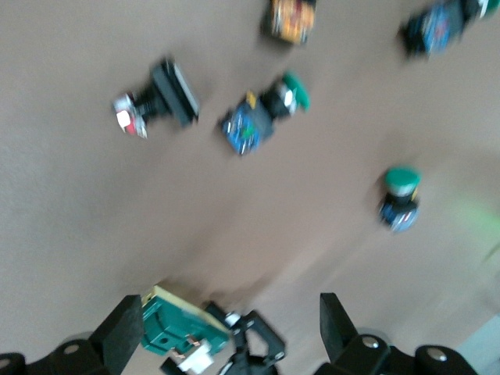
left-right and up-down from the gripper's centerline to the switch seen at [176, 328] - Left 2.7 in / down 4.2 in
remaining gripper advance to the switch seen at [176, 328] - 5.7 in
